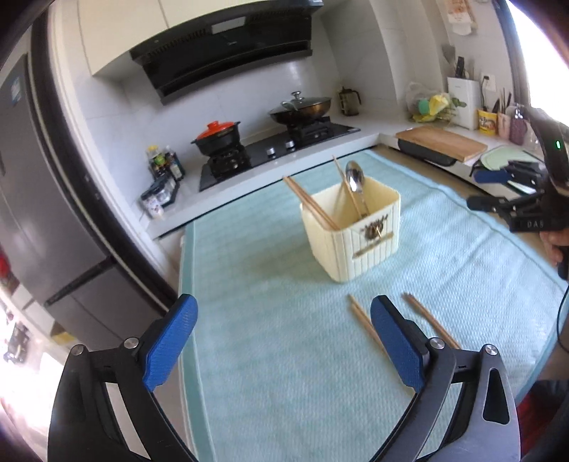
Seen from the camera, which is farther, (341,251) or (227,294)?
(227,294)

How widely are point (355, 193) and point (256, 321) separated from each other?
316mm

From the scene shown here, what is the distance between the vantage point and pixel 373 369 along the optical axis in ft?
0.836

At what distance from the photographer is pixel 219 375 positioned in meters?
0.311

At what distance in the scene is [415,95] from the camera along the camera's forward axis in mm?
755

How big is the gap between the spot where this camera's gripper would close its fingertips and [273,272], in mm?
342

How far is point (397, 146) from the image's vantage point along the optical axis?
2.385 feet

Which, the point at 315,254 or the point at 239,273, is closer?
the point at 315,254

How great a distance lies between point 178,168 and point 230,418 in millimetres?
1153

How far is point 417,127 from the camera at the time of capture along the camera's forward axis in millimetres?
746

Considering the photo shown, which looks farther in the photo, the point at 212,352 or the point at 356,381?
the point at 212,352

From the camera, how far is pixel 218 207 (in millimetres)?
781

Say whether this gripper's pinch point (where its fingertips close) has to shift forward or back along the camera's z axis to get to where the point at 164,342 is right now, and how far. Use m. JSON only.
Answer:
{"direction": "back", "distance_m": 0.057}

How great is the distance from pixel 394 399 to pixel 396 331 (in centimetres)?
24.3

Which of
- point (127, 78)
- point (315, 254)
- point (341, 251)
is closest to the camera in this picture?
point (341, 251)

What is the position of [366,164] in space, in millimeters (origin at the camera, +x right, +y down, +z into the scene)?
(303, -259, 730)

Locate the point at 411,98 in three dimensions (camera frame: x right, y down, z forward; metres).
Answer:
(0.622, -0.662, 0.773)

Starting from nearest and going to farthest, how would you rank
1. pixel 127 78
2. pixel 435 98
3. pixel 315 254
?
1. pixel 315 254
2. pixel 435 98
3. pixel 127 78

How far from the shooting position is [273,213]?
64.6 centimetres

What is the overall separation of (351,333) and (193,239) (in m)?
0.555

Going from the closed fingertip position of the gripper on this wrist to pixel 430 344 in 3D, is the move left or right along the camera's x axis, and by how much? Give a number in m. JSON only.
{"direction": "right", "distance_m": 0.058}

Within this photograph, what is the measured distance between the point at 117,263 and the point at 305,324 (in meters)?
0.772

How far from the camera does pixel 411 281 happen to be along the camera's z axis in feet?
1.118

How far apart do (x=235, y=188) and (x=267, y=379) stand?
0.629 m

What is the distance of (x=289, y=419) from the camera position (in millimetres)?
230

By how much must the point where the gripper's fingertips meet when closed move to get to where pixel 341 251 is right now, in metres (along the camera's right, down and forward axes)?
(0.094, -0.008, 0.211)

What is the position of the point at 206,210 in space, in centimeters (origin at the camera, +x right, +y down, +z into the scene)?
(-27.8, -9.2, 76.8)
